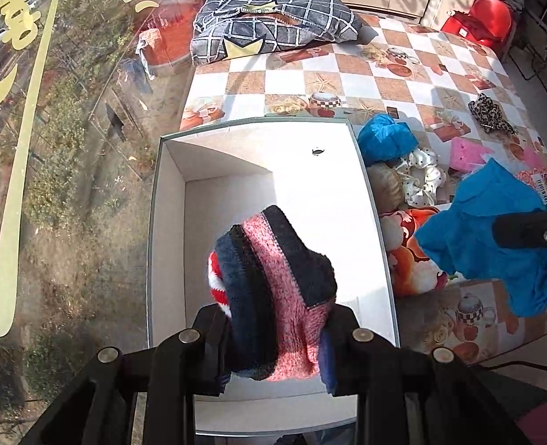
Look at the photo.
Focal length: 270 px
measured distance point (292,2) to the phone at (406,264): not in frame
